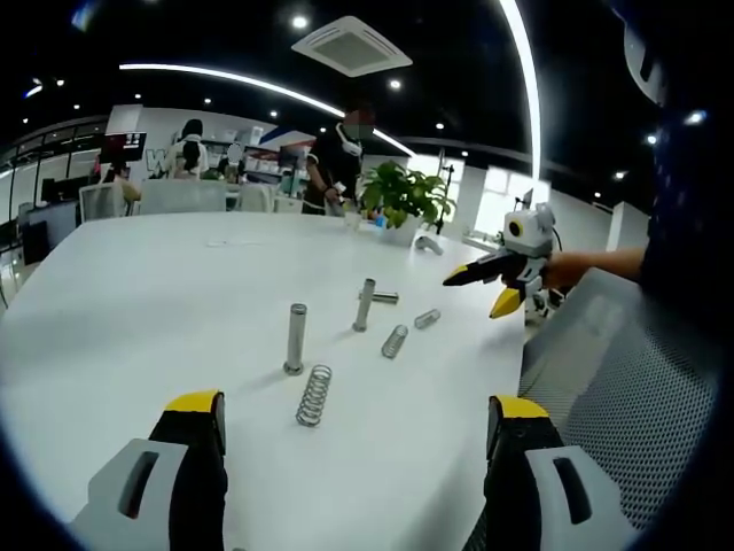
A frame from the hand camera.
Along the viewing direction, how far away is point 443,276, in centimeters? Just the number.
62.4
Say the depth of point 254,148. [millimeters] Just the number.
4144
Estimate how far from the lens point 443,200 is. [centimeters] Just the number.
89.4
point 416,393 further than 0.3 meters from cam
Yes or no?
no
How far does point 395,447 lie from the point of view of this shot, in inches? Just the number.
5.3
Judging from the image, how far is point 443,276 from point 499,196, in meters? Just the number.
4.780
